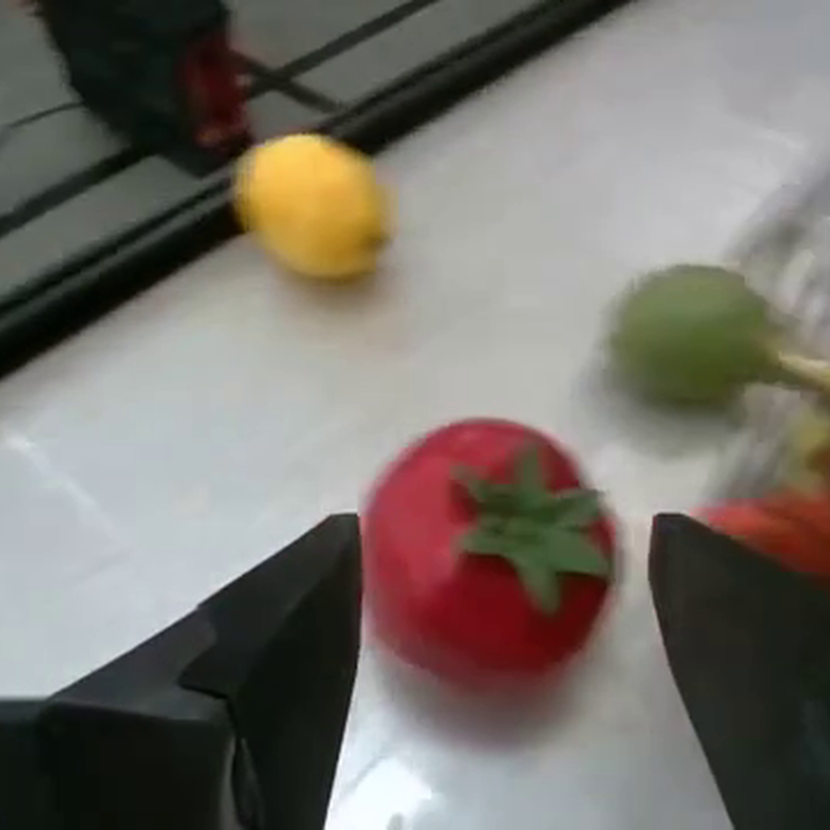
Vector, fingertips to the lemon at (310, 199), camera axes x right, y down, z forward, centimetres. (-5.8, -10.2, 17.0)
